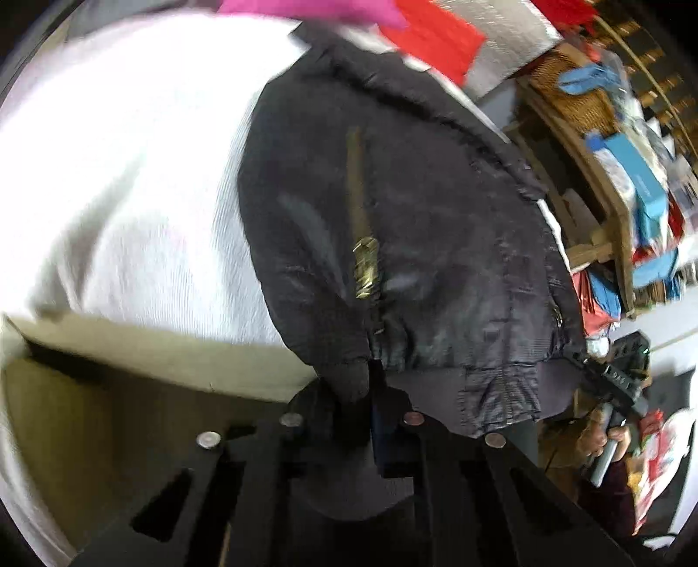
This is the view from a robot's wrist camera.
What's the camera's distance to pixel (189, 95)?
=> It's roughly 14.8 cm from the lens.
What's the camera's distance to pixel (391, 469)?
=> It's roughly 6.5 cm from the lens.
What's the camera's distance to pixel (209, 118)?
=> It's roughly 15.7 cm from the lens.
